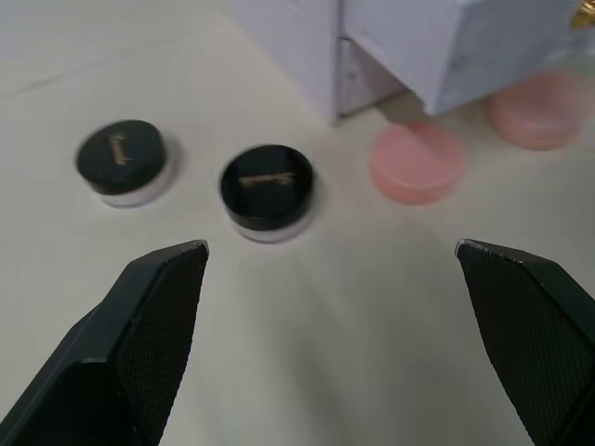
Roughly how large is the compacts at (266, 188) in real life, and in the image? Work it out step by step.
Actual span ≈ 5.1 cm
Endpoints: (220, 188), (312, 188)
Span in pixels = 312 - 220 = 92 px
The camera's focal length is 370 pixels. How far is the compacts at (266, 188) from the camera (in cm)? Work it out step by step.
Distance = focal length * actual span / span in pixels = 370 * 5.1 / 92 = 20.5 cm
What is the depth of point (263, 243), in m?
0.212
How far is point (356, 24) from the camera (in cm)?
18.4
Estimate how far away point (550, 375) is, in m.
0.064
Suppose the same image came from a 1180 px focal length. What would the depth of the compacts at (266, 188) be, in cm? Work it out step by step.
Distance = focal length * actual span / span in pixels = 1180 * 5.1 / 92 = 65.4 cm
